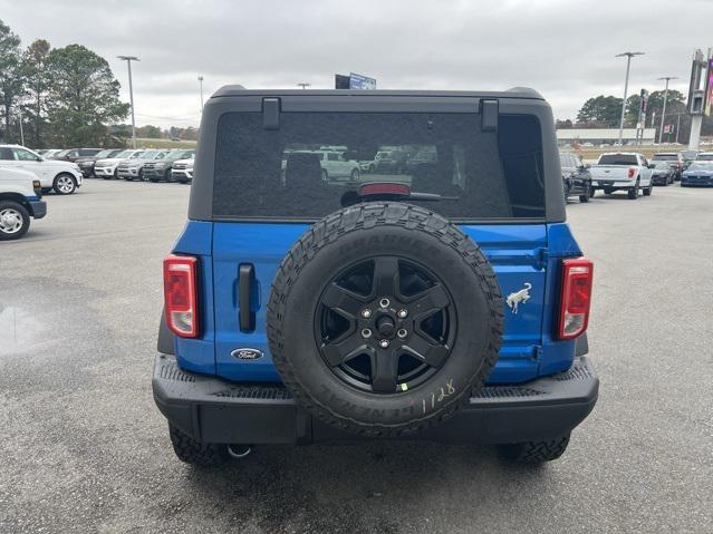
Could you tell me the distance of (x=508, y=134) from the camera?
256cm

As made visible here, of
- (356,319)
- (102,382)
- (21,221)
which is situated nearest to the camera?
(356,319)

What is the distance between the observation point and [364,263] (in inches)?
86.3

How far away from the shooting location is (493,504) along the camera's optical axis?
9.18 ft

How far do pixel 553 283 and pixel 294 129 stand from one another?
4.48ft

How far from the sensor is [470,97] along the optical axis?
8.24 feet

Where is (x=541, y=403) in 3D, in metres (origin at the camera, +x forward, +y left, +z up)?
(2.49, -0.82, -0.60)

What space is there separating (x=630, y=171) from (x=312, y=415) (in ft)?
72.5

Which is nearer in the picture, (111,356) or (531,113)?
(531,113)

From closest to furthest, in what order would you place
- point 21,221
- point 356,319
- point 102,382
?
point 356,319, point 102,382, point 21,221

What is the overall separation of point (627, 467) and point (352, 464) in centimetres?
154

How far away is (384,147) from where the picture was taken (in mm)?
2604

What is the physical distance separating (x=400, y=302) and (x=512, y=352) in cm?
72

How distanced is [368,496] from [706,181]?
106ft

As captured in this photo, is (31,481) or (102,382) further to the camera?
(102,382)

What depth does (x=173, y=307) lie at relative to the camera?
2.53 m

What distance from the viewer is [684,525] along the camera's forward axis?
2635 mm

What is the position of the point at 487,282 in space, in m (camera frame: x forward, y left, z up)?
(2.17, -0.50, -0.06)

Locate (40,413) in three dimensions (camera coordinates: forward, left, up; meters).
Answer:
(3.74, 2.10, -0.97)

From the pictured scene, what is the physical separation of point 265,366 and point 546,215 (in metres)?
1.43

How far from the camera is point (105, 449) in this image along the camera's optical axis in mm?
3281

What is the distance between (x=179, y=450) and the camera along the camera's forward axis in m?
2.95

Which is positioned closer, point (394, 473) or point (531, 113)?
point (531, 113)
